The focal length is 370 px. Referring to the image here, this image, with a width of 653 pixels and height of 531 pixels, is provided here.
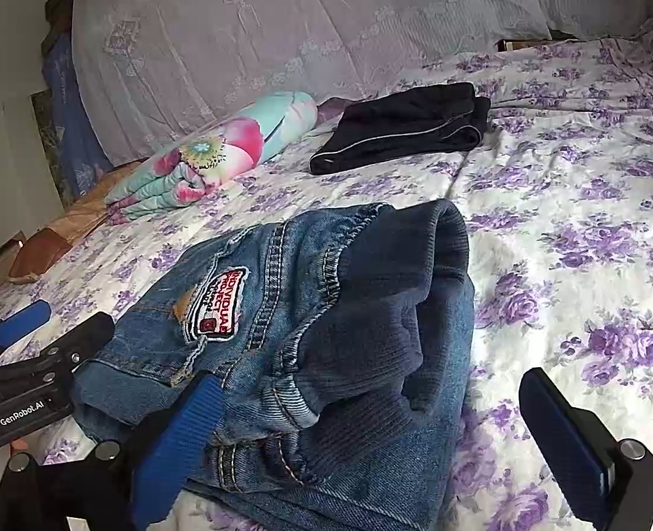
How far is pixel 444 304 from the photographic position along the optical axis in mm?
144

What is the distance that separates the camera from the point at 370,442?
106 mm

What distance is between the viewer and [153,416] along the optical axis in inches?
3.26

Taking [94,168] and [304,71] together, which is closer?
[304,71]

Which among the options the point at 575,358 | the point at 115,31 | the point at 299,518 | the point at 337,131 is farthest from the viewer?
the point at 115,31

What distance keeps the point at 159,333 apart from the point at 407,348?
0.146 meters

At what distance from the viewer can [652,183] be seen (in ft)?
0.750

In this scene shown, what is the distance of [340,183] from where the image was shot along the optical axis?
47.3 cm

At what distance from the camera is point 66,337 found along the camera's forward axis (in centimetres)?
15.8

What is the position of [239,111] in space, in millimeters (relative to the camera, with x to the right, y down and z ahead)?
(-208, -353, 786)

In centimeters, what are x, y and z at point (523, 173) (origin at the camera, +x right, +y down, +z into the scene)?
(19.4, -9.3, 32.2)

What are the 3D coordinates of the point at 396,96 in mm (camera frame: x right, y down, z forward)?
(119, -303, 603)

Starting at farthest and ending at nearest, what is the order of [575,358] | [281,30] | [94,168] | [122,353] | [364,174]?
[94,168]
[281,30]
[364,174]
[122,353]
[575,358]

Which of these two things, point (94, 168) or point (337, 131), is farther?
point (94, 168)

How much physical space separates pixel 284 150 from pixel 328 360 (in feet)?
2.448

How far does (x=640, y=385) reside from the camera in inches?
4.22

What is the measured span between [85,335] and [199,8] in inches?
40.55

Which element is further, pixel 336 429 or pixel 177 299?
pixel 177 299

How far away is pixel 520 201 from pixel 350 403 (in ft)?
0.821

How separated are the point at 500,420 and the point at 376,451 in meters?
0.057

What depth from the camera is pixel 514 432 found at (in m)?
0.123

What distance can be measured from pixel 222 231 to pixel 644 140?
0.566 metres

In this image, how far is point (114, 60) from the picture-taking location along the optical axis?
967 mm
